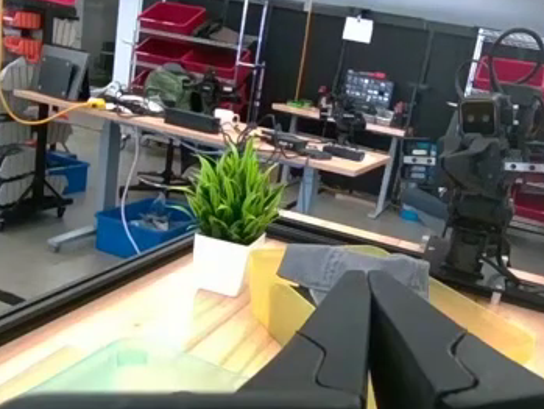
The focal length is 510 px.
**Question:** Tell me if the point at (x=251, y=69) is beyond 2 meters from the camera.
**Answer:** yes

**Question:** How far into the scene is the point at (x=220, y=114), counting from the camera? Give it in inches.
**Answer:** 106.0

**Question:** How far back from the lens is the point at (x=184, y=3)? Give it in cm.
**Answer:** 522.1

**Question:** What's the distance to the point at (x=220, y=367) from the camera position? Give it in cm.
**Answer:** 44.8

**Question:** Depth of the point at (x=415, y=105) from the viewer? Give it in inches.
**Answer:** 181.1

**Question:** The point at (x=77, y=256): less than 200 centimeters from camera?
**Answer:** no

